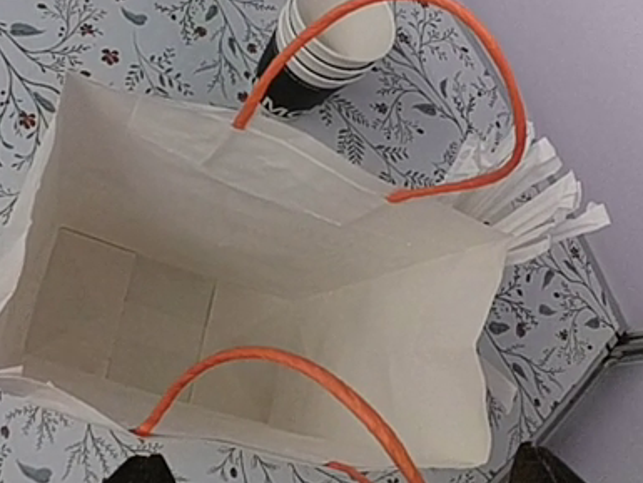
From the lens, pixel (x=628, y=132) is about 0.588 metres away.
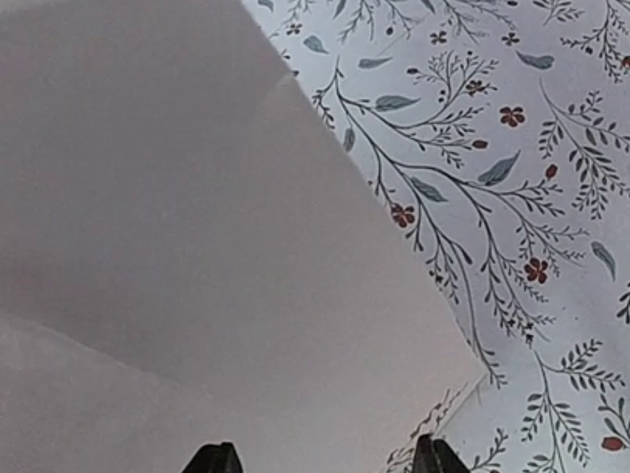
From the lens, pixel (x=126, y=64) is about 0.091 metres away.
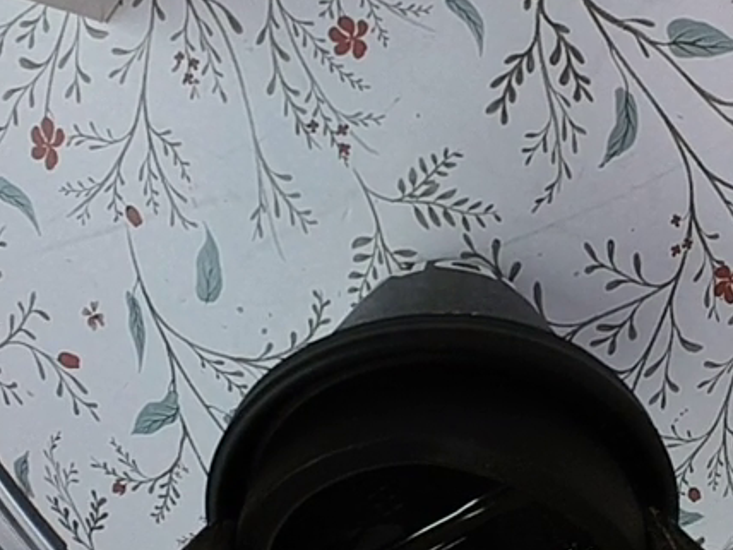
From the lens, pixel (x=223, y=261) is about 0.204 metres away.
